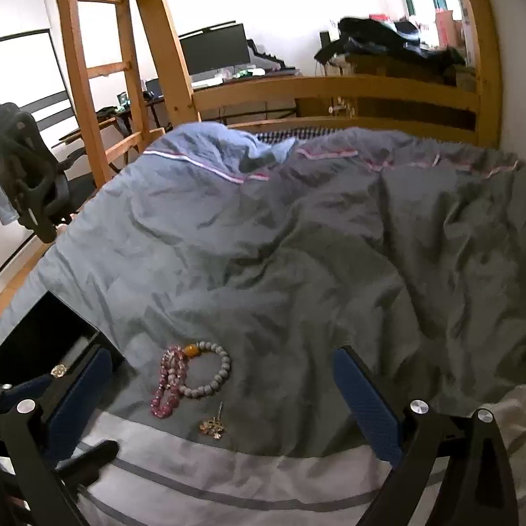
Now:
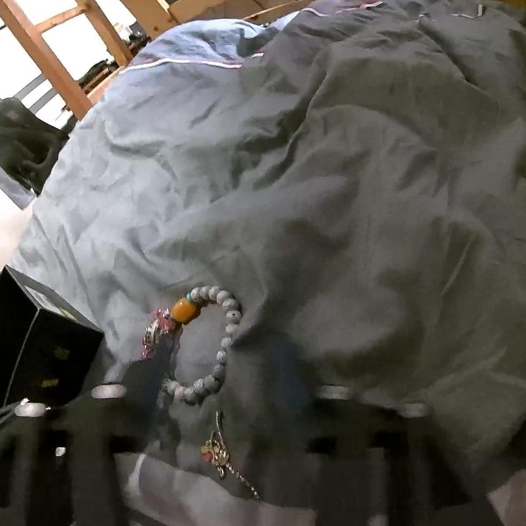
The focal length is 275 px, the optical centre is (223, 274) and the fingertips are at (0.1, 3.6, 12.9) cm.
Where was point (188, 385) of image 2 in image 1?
[193, 388]
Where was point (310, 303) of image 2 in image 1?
[266, 356]
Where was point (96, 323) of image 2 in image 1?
[119, 350]
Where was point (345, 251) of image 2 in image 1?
[285, 333]
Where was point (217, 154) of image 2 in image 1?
[217, 260]
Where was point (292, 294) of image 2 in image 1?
[259, 352]
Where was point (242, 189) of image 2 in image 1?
[229, 287]
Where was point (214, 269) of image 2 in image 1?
[213, 332]
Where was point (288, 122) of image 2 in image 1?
[265, 252]
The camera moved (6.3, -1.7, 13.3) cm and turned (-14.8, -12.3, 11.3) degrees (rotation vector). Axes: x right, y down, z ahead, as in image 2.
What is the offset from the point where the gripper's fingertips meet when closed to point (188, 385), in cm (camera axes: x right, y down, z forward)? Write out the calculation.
In image 1: (193, 388)
Lens distortion: small
Corrected for the turn = (193, 388) rotated by (14.8, 12.3, -11.3) degrees = (267, 310)
Parallax in x = 267 - 188 = 79 px
Pixels from centre = 267 - 223 = 44 px
Depth = (focal length * move right - pixels from centre * move ahead) / parallax = (275 * 6.3 - 44 * 13.3) / 79 = (1732.5 - 585.2) / 79 = 1147.3 / 79 = 14.5 cm
Right of the camera: about -1.9 cm
Down from the camera: about 6.2 cm
Offset = (right, down, depth) - fingertips = (-1.9, 6.2, 14.5) - (0.1, 3.6, 12.9) = (-2.0, 2.6, 1.6) cm
Would closing now pinch that exact spot? no
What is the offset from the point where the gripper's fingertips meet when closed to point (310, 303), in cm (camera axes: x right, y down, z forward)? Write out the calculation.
In image 1: (266, 356)
Lens distortion: too large to triangulate
Depth by eye: about 12.4 cm
Right of the camera: about 4.1 cm
Down from the camera: about 1.4 cm
Offset = (right, down, depth) - fingertips = (4.1, 1.4, 12.4) - (0.1, 3.6, 12.9) = (4.0, -2.2, -0.5) cm
Would closing now pinch that exact spot? no
